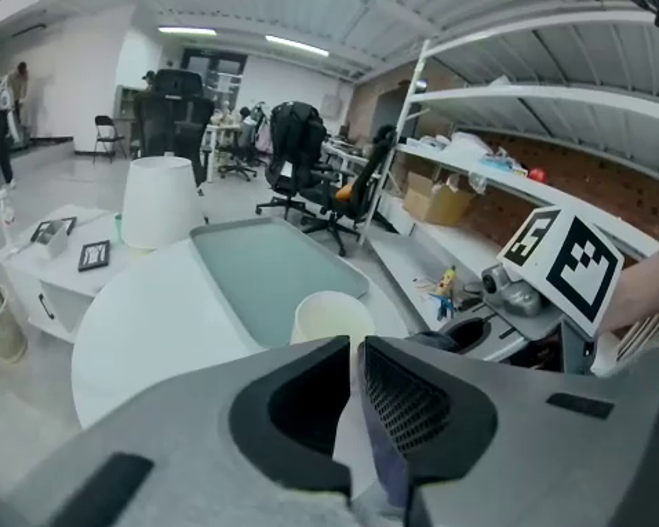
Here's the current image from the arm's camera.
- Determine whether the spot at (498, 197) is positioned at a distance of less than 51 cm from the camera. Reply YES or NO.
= NO.
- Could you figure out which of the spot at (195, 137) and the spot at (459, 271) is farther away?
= spot at (459, 271)
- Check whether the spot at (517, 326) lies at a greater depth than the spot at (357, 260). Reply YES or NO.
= NO.
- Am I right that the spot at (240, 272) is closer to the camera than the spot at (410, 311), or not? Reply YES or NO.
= YES.
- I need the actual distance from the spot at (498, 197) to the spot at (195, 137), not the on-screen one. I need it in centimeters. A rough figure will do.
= 216
